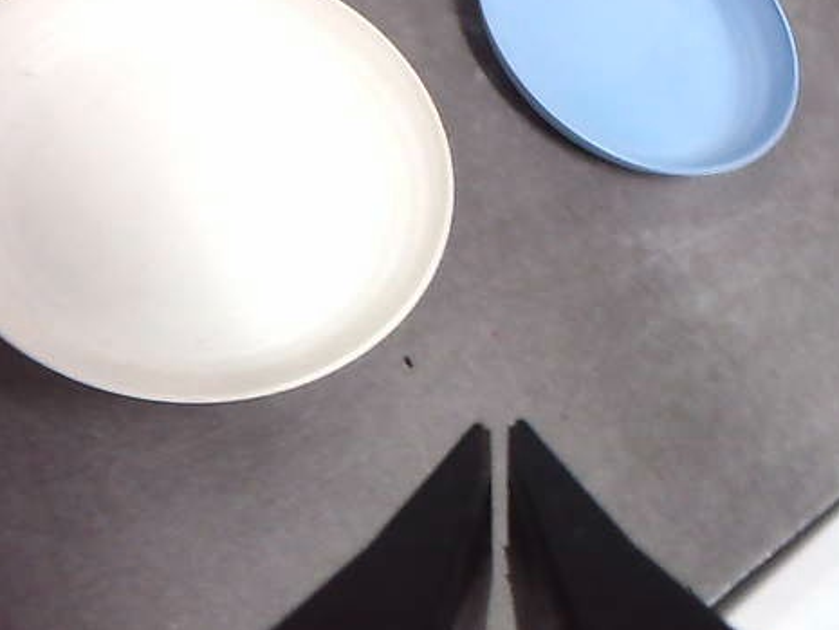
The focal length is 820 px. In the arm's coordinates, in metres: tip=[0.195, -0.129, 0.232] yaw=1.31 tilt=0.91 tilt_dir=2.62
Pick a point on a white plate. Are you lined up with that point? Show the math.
White plate: pixel (183, 174)
Where the gripper would land if it went straight down: (320, 605)
Offset right in the picture ~ -0.076 m
Offset up in the picture ~ 0.161 m
Picture right, in the arm's axes = (cos(yaw), sin(yaw)) = (cos(1.31), sin(1.31)) = (0.258, 0.966)
Picture up, in the arm's axes = (-sin(yaw), cos(yaw)) = (-0.966, 0.258)
Move = offset right * picture right + offset up * picture up = -0.076 * (0.258, 0.966) + 0.161 * (-0.966, 0.258) = (-0.175, -0.032) m
Goal = tip + move = (0.195, -0.129) + (-0.175, -0.032) = (0.020, -0.161) m
Length of the move = sqrt((-0.175)**2 + (-0.032)**2) = 0.178 m
Lined up (within 0.02 m)? 0.178 >= 0.02, so no
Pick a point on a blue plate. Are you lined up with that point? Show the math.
Blue plate: pixel (636, 18)
Where the gripper would land if it went straight down: (320, 605)
Offset right in the picture ~ 0.148 m
Offset up in the picture ~ 0.320 m
Picture right, in the arm's axes = (cos(yaw), sin(yaw)) = (cos(1.31), sin(1.31)) = (0.258, 0.966)
Picture up, in the arm's axes = (-sin(yaw), cos(yaw)) = (-0.966, 0.258)
Move = offset right * picture right + offset up * picture up = 0.148 * (0.258, 0.966) + 0.320 * (-0.966, 0.258) = (-0.271, 0.226) m
Goal = tip + move = (0.195, -0.129) + (-0.271, 0.226) = (-0.076, 0.097) m
Length of the move = sqrt((-0.271)**2 + 0.226**2) = 0.353 m
Lined up (within 0.02 m)? 0.353 >= 0.02, so no
